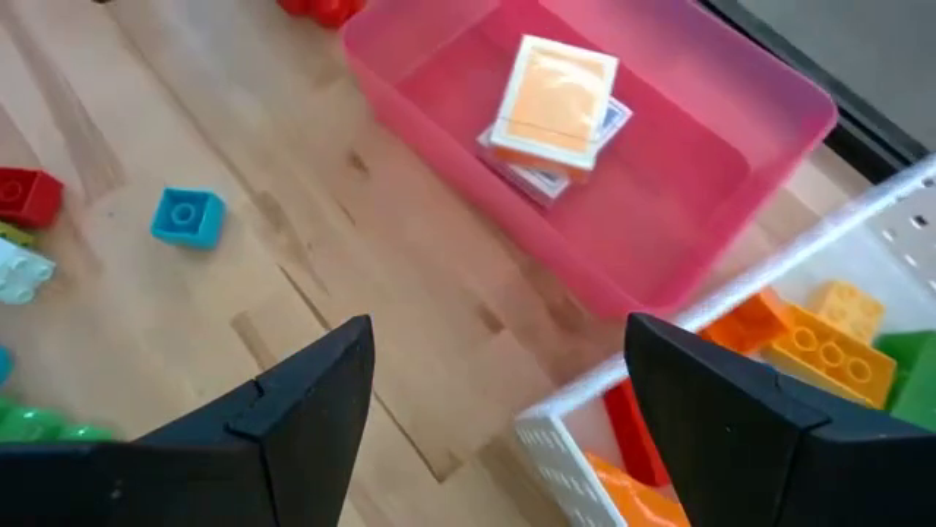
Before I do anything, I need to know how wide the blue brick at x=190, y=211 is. Approximately 1.5 in
